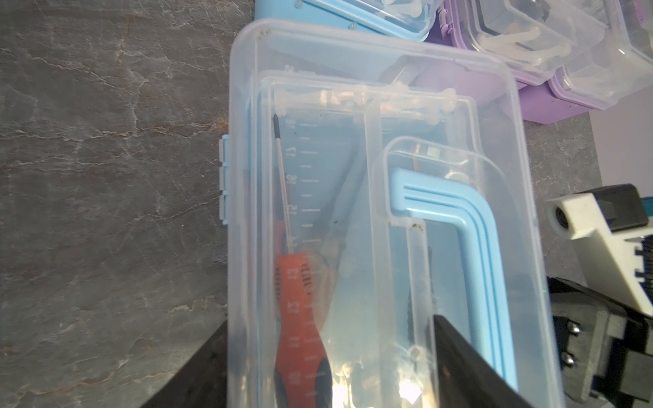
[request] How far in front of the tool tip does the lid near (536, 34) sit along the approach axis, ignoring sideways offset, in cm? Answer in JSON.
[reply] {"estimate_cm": 21.0}
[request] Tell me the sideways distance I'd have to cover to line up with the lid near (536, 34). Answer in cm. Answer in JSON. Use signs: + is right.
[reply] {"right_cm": 20.8}
